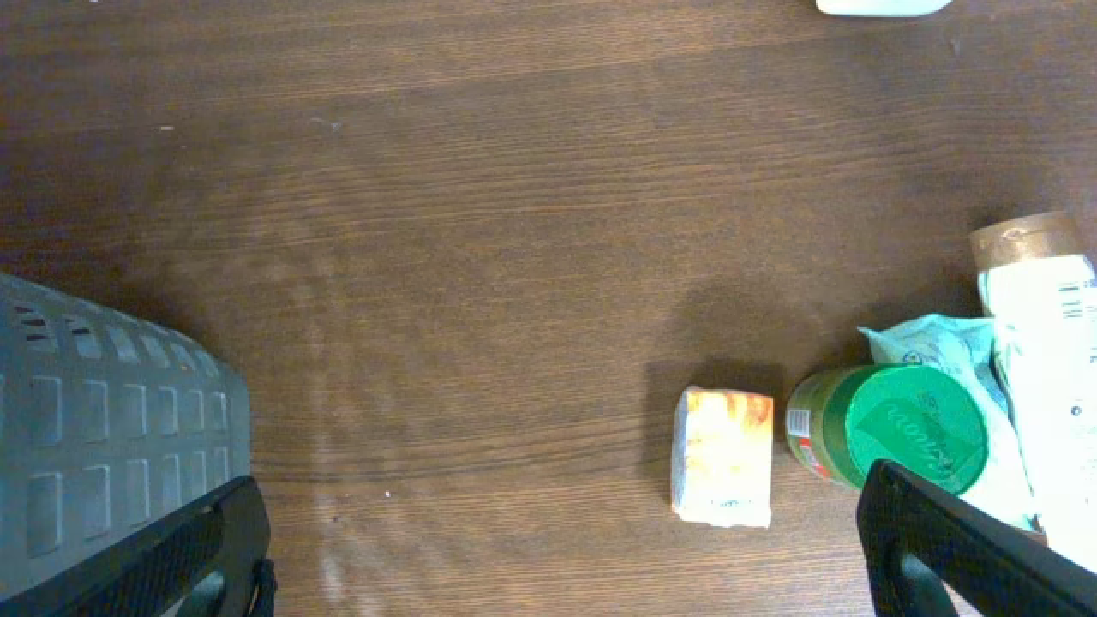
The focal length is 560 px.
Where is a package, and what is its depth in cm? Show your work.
Location: (722, 456)
Endpoints: (720, 525), (723, 391)
Span in pixels = √((723 - 720)² + (525 - 391)²) = 134 px
True span ≈ 7.5 cm
Distance = focal length × true span / span in pixels = 560 × 7.5 / 134 = 31.3 cm
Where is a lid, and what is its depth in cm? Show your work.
Location: (916, 425)
Endpoints: (846, 421), (985, 433)
Span in pixels = √((985 - 846)² + (433 - 421)²) = 140 px
True span ≈ 6.5 cm
Distance = focal length × true span / span in pixels = 560 × 6.5 / 140 = 26.0 cm
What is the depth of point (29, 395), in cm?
20.0
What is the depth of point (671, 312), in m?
0.363
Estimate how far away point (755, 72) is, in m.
0.388
